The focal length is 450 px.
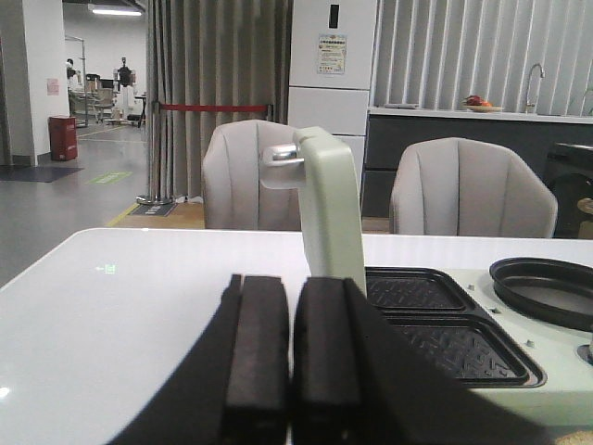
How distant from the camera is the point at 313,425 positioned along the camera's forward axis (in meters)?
0.077

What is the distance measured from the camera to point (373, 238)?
0.913 m

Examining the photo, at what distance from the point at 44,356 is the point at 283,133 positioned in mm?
1405

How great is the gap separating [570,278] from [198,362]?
0.626 metres

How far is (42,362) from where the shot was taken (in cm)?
46.5

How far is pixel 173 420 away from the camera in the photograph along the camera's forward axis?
64mm

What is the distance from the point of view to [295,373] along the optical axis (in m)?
0.086

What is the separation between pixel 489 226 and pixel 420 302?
998mm

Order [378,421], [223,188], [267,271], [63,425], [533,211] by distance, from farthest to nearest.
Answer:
[223,188], [533,211], [267,271], [63,425], [378,421]

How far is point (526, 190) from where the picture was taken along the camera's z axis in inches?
52.79

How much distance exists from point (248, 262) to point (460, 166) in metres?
0.929

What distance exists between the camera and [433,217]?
140.4 cm

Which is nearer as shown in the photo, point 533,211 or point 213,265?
point 213,265

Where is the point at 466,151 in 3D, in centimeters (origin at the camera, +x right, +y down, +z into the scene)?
(53.4, -15.9, 144.0)

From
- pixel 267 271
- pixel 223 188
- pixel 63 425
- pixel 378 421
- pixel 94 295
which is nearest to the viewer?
pixel 378 421

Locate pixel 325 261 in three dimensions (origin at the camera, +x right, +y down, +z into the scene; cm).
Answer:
(2.0, 4.3, 32.8)

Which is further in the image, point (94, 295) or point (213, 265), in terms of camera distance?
point (213, 265)

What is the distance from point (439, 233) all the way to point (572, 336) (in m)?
0.988

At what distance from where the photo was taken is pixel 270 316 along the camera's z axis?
96 mm

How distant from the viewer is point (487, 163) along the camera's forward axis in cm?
141.0

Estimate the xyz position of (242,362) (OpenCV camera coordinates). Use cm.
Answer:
(-1.0, 2.8, 8.1)

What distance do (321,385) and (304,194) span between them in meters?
0.300

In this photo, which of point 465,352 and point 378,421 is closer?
point 378,421
